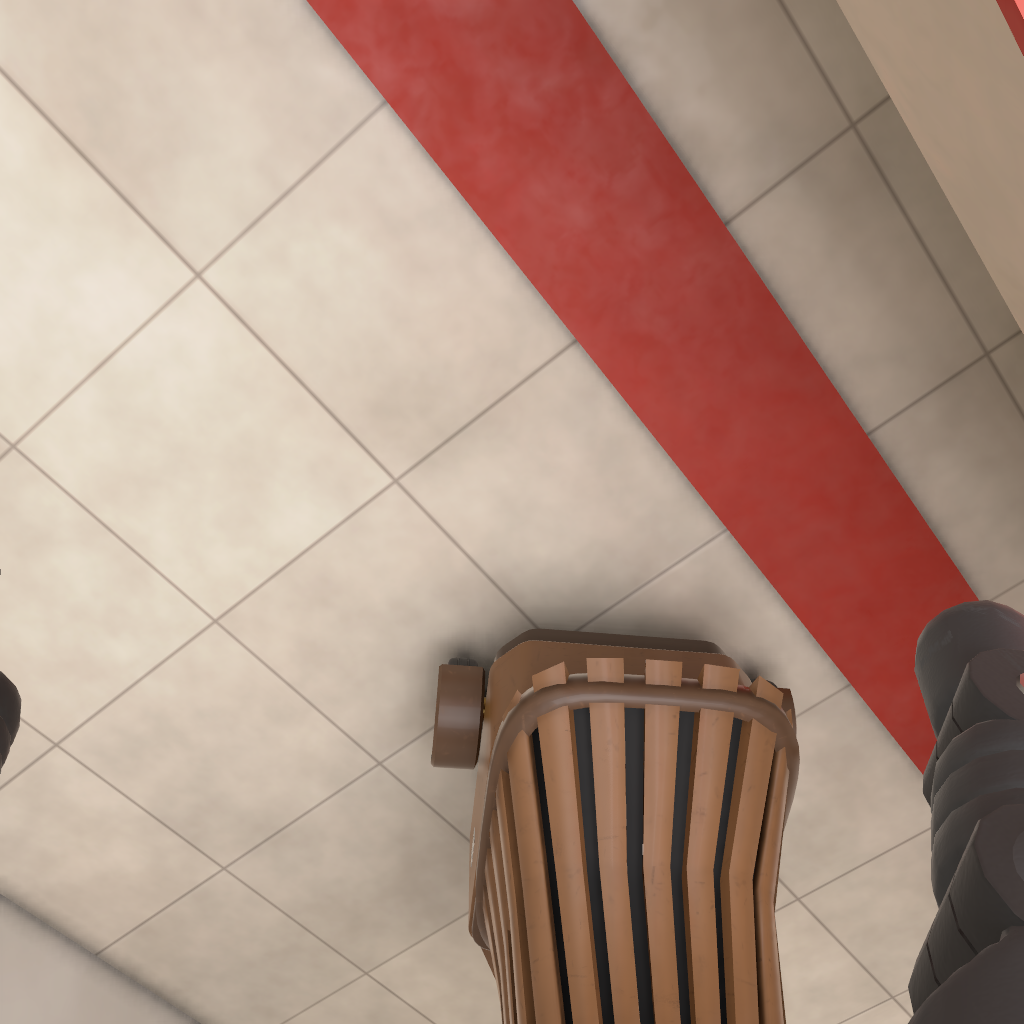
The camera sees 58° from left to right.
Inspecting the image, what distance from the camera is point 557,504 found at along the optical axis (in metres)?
1.154

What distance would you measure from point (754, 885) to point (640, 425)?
52.2 centimetres

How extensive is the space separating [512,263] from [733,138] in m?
0.264

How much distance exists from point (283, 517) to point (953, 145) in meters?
0.877

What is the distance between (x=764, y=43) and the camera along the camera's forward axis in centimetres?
92.8

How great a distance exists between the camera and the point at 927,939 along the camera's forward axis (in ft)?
0.315

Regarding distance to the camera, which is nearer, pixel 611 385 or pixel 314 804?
pixel 611 385

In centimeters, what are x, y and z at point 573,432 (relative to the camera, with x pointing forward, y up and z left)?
(111.1, 9.6, -7.4)

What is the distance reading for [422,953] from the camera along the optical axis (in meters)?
1.516

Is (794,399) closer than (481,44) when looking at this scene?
No

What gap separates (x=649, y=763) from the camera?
3.100ft

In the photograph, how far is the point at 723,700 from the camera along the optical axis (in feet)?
3.137

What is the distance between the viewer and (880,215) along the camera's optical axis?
100.7cm

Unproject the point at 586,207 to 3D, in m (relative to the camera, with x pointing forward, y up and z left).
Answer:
(0.983, 0.324, -0.079)

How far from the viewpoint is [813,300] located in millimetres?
1047

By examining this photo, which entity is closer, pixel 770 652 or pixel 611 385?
pixel 611 385

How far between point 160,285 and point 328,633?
1.589ft

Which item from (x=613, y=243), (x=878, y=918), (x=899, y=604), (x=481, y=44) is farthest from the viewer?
(x=878, y=918)

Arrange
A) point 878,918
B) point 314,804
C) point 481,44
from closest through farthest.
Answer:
point 481,44 < point 314,804 < point 878,918

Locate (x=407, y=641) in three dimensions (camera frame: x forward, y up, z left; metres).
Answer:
(1.239, -0.174, 0.140)

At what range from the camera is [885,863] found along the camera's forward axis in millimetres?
1453

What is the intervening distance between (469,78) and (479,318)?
24.7 centimetres

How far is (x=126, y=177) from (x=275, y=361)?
0.788 ft
